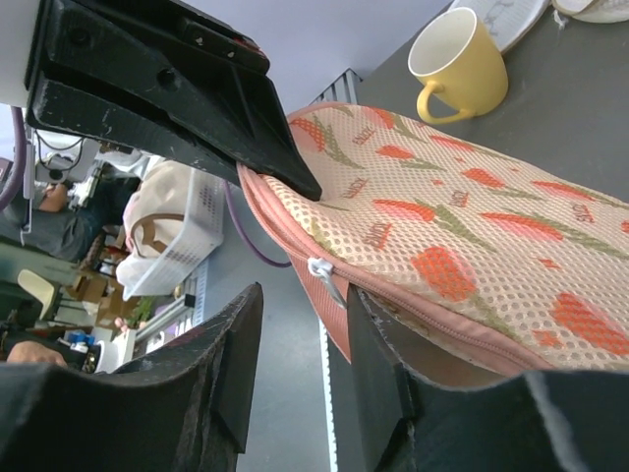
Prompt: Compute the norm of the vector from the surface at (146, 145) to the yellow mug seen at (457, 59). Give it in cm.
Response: 33.4 centimeters.

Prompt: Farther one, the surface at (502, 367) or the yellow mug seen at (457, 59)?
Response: The yellow mug seen at (457, 59).

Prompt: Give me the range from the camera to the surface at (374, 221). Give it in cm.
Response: 14.9 centimeters.

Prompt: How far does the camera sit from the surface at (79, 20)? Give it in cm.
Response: 13.9 centimeters.

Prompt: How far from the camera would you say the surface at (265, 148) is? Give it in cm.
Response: 17.8 centimeters.

